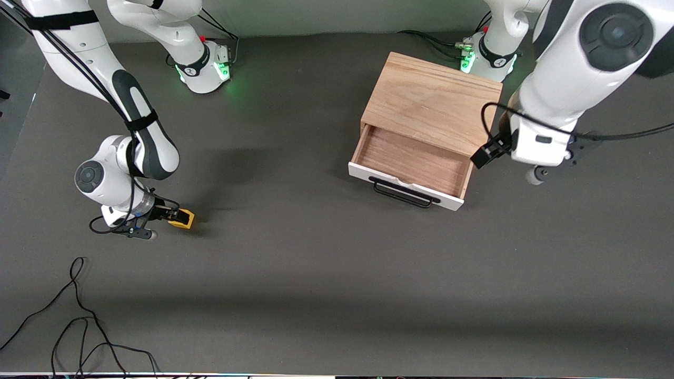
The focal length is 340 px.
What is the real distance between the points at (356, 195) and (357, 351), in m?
0.458
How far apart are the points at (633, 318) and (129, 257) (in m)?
1.464
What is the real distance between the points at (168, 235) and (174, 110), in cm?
46.8
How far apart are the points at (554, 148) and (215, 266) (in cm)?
92.3
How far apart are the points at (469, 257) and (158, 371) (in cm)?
94.1
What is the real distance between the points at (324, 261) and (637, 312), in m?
0.882
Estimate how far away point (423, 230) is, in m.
1.056
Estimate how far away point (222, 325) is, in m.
0.984
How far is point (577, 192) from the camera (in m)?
1.071
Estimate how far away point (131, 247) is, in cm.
107.3
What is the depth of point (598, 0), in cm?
35.3
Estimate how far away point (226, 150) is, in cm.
117.7
